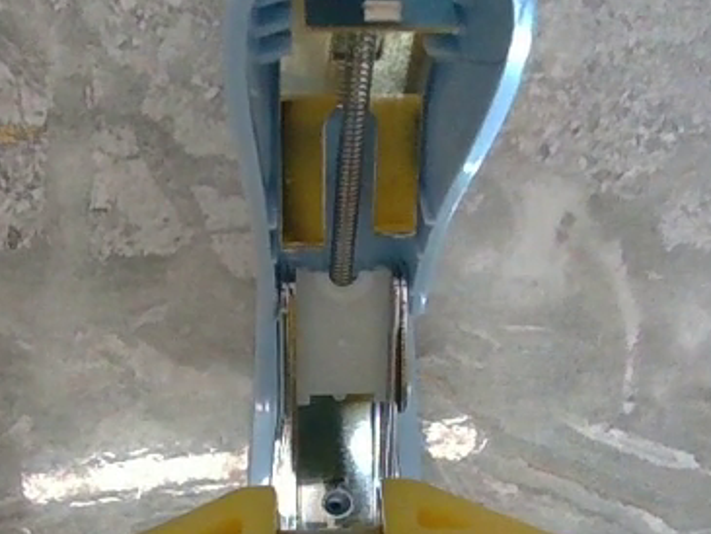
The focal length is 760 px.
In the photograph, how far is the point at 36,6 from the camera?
4.04 inches

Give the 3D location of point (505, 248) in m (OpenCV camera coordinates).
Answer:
(0.024, -0.003, 0.122)

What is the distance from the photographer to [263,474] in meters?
0.102

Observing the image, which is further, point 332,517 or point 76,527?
point 76,527

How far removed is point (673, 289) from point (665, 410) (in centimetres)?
2.2

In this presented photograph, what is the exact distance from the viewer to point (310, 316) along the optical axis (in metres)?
0.097

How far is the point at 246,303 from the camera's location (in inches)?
4.66

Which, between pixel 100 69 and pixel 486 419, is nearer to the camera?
pixel 100 69

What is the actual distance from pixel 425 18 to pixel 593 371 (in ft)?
0.260

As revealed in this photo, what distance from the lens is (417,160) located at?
8.8cm

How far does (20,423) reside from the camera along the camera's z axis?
0.390 ft

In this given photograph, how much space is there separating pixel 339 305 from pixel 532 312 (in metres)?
0.041

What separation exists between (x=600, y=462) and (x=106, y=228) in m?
0.092

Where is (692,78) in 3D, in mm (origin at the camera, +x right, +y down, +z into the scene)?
(52, -29, 118)

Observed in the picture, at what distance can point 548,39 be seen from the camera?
0.114m

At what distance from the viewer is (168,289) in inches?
4.57
